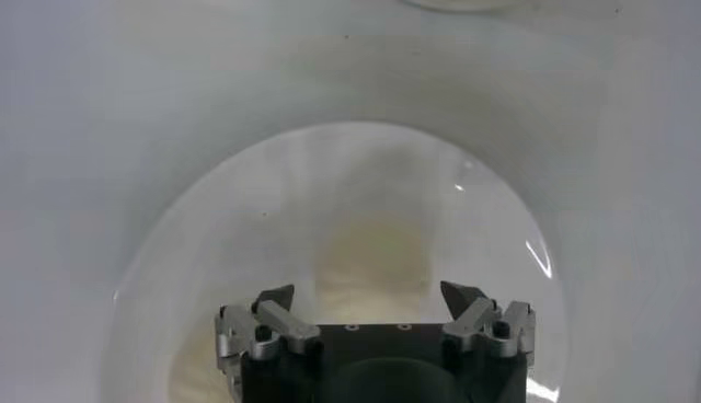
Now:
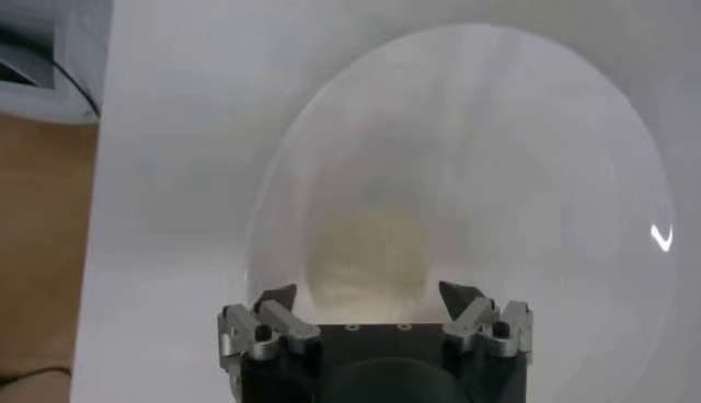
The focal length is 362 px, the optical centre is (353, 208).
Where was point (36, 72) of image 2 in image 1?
out of view
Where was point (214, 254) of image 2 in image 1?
[80, 361]
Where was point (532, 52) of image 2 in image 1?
[409, 143]
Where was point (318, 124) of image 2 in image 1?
[180, 229]
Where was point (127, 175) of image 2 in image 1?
out of view
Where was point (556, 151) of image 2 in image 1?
[445, 235]
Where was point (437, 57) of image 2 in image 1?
[306, 155]
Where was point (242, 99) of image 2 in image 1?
[107, 200]
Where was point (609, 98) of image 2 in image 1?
[492, 184]
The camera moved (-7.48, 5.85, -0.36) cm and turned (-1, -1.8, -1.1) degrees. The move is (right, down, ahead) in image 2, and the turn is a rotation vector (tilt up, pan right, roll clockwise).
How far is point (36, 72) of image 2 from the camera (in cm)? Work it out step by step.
In image 1: out of view, so can't triangulate
Estimated depth ≈ 65.6 cm
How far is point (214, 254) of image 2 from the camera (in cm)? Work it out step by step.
In image 1: (80, 361)
Lens distortion: small
Corrected for the turn = (80, 361) rotated by (1, 1.8, 1.1) degrees = (97, 345)
Disparity in x = 97 - 214 = -117 px
Pixels from centre = 97 - 353 = -256 px
Depth = (focal length × move right - pixels from centre × move ahead) / disparity = (362 × (-7.48) - (-256) × (-0.36)) / (-117) = (-2707.76 - 92.16) / (-117) = -2799.92 / (-117) = 23.9 cm
